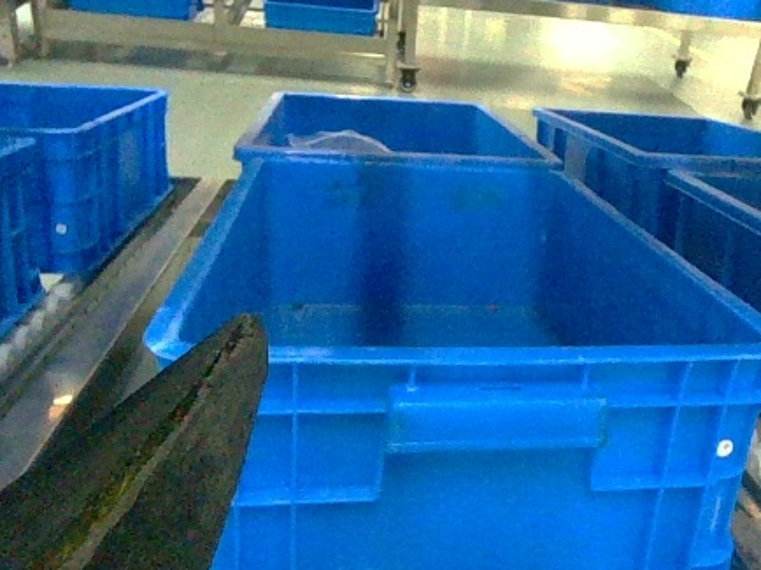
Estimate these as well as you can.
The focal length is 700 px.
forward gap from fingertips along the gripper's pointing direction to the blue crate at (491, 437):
15.0 centimeters
